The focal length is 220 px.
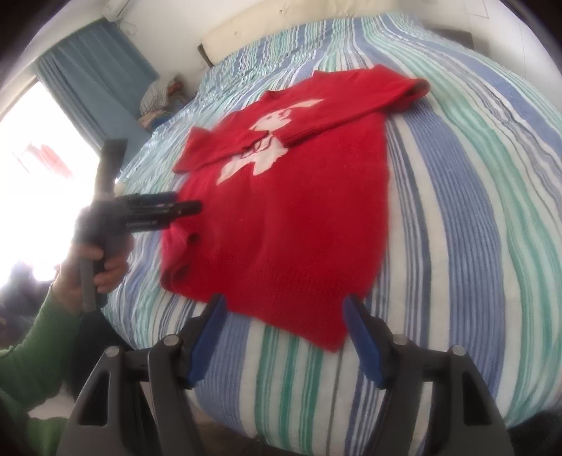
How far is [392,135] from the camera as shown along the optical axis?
0.200 metres

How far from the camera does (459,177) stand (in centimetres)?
13.8

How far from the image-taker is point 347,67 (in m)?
0.353

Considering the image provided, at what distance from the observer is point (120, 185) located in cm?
72.2

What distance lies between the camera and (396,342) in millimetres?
70

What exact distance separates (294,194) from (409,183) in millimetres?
109

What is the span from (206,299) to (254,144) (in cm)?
24.5

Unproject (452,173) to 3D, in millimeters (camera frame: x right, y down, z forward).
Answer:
(153, -61, 144)

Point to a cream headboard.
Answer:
(274, 17)

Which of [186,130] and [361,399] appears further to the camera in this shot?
[186,130]

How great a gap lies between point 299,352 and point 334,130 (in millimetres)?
248

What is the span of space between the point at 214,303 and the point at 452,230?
167mm

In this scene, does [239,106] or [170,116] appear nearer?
[239,106]

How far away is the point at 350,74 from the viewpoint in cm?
31.4

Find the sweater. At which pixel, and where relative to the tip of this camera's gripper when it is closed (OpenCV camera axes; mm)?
[291, 218], offset (6, -57, 62)

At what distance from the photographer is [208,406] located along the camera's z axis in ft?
0.469

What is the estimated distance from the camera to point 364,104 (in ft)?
0.787

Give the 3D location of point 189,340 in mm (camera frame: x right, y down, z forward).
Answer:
(-37, 40, 74)

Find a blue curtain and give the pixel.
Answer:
[91,81]

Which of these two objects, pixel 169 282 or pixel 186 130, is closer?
pixel 169 282
